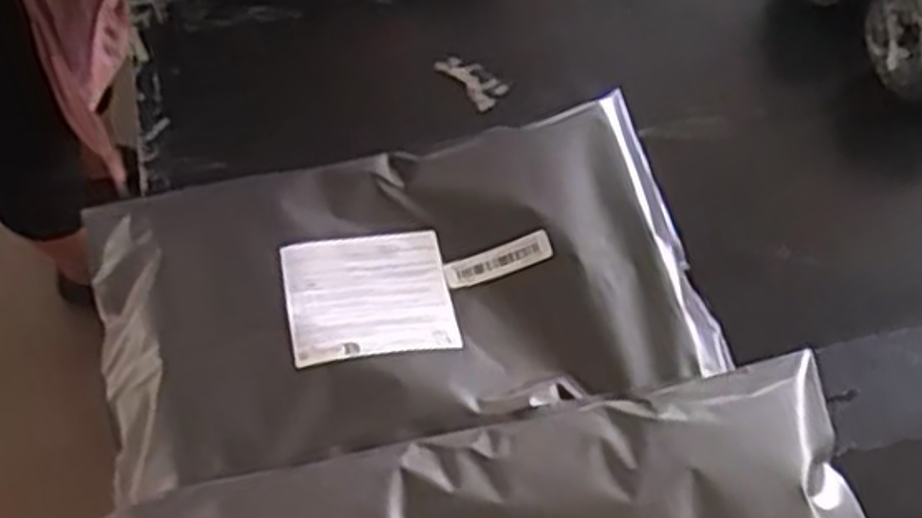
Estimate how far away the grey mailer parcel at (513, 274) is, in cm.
67.0
